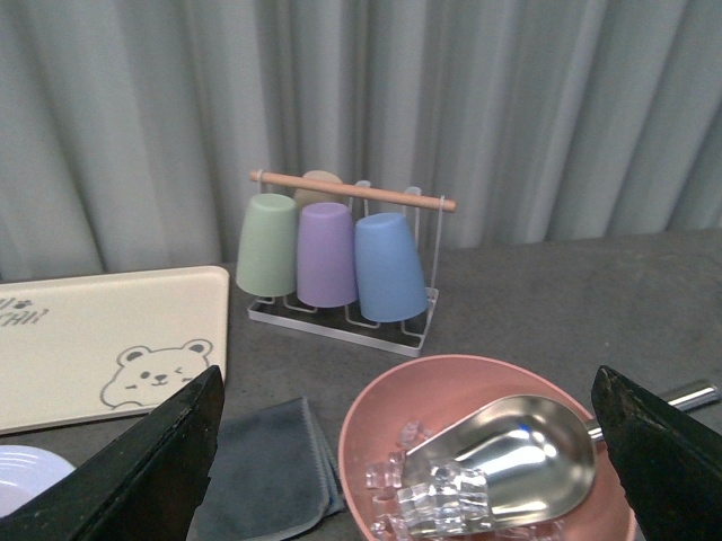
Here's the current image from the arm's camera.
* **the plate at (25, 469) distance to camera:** 0.371 m
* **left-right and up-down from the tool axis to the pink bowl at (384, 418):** 0.011 m right / 0.230 m down
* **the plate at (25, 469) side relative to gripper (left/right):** left
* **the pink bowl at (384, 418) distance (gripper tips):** 0.302 m
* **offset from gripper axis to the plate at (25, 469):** 0.289 m left / 0.257 m down
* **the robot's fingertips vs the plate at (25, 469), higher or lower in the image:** higher
